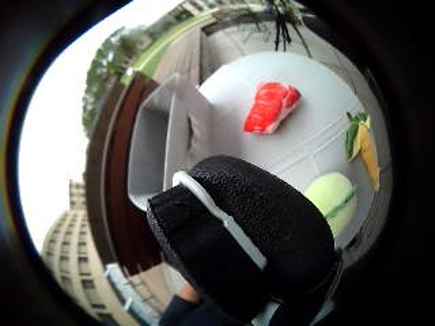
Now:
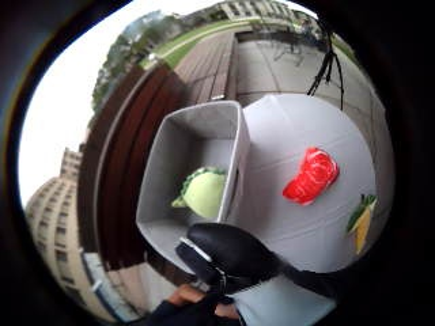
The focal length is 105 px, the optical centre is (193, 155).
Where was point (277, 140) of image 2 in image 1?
[233, 94]
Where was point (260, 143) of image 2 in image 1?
[218, 102]
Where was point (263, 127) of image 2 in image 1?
[219, 90]
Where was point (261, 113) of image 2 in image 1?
[217, 81]
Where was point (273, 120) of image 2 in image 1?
[227, 81]
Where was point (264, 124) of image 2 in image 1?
[220, 88]
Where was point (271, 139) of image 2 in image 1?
[227, 95]
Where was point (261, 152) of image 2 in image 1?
[221, 108]
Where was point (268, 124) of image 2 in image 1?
[223, 86]
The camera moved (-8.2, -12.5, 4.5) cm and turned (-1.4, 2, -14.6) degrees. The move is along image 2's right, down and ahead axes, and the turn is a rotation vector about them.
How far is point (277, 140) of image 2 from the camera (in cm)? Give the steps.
Same point in image 1: (233, 94)
Lens distortion: too large to triangulate
Depth by eye ≈ 25.6 cm
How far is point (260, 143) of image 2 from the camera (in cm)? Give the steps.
Same point in image 1: (218, 102)
Lens distortion: too large to triangulate
Depth by eye ≈ 28.3 cm
